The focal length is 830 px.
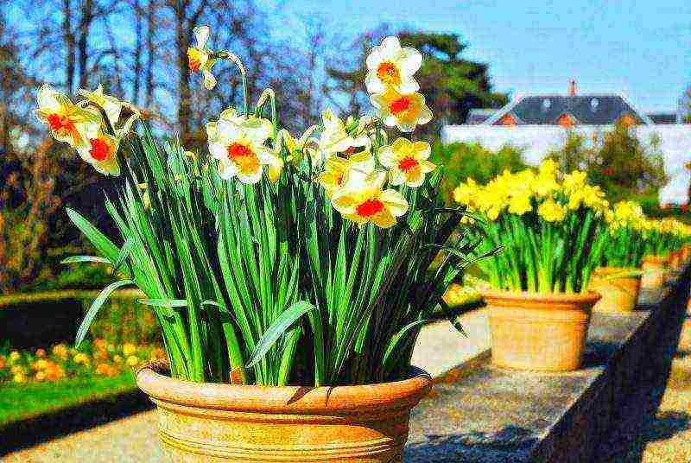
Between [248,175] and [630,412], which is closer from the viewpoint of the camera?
[248,175]

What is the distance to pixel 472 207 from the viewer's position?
3.83m

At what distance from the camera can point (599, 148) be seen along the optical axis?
32.2 metres

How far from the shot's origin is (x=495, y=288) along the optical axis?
3.83 metres

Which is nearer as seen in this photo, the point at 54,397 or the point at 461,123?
the point at 54,397

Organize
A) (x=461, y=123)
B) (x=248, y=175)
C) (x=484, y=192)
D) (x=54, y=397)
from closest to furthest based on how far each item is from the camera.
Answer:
(x=248, y=175) < (x=484, y=192) < (x=54, y=397) < (x=461, y=123)

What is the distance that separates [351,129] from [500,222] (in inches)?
91.7

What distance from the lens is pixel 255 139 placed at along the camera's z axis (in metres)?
1.42

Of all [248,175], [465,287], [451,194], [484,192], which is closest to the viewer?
[248,175]

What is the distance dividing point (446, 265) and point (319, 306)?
0.35 metres

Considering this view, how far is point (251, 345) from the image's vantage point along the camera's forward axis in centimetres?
155

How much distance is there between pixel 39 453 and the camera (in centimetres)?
388

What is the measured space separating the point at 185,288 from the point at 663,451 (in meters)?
3.25

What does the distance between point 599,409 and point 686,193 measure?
20.9m

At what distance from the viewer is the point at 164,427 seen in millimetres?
1612

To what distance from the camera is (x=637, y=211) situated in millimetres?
8344

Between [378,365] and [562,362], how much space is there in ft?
6.94

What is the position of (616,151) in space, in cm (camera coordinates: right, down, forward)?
(1029, -304, 3141)

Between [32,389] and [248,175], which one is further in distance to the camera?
[32,389]

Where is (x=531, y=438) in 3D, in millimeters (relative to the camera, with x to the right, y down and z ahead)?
(528, 587, 2346)

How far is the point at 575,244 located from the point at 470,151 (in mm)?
18995

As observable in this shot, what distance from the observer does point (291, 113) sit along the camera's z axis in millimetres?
20141

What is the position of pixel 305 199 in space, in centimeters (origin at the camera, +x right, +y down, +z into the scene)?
(-8, -6, 157)
